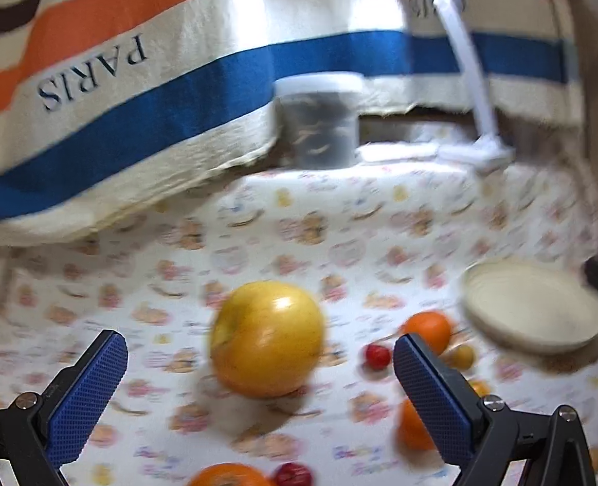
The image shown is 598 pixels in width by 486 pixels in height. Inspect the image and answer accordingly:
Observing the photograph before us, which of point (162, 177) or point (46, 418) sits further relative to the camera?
point (162, 177)

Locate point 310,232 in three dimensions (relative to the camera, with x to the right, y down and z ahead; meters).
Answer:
(0.013, -0.011, 0.341)

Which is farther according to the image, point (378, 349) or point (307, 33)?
point (307, 33)

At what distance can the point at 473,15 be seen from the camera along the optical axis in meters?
0.29

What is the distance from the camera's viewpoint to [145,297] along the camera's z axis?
0.33 metres

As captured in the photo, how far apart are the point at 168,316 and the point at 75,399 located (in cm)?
28.2

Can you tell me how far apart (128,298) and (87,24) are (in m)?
0.31

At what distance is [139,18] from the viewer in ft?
0.75

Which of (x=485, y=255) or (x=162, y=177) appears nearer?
(x=162, y=177)

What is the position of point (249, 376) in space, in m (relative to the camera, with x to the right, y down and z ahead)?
(-0.029, 0.082, 0.181)

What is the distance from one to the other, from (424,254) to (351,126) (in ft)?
0.57

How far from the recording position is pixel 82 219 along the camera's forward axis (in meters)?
0.26

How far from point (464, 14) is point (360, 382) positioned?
45.7 cm

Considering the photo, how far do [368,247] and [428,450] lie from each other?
0.23 metres

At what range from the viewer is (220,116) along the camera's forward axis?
10.87 inches

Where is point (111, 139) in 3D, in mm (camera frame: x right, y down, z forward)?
(-178, -101, 253)

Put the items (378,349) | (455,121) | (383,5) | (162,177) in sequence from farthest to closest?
(455,121) > (383,5) > (162,177) > (378,349)

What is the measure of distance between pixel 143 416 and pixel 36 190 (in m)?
0.25

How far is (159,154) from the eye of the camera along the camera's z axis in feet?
0.88

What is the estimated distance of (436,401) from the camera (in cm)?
7.5

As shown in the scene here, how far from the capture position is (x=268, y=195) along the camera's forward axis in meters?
0.32

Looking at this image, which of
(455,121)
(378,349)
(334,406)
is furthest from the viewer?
(455,121)

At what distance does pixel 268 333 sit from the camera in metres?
0.19
